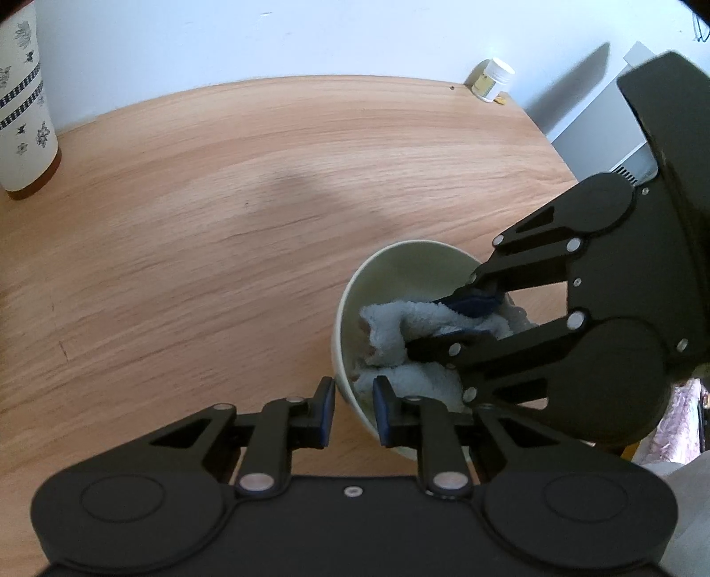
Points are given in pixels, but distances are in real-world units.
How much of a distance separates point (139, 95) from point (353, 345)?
30.0 cm

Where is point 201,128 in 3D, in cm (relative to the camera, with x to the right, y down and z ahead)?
(-12.9, -14.9, 23.5)

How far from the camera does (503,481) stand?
55 mm

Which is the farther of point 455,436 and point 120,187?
point 120,187

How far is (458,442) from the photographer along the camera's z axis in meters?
0.075

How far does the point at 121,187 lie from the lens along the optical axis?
195mm

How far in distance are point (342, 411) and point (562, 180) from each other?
0.451 metres

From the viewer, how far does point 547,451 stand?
6.3 cm

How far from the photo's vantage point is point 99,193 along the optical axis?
188mm

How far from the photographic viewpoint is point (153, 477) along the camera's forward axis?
0.052 metres

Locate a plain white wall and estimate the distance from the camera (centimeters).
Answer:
(266, 40), 23.5 centimeters

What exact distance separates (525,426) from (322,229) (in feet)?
0.625

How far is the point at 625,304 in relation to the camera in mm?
91

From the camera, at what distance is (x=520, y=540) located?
3.8cm

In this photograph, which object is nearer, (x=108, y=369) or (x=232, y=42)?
(x=108, y=369)

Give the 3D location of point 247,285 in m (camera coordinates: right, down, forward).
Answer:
(-0.066, -0.011, 0.202)

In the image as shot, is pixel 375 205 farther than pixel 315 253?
Yes

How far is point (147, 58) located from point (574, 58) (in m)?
0.679
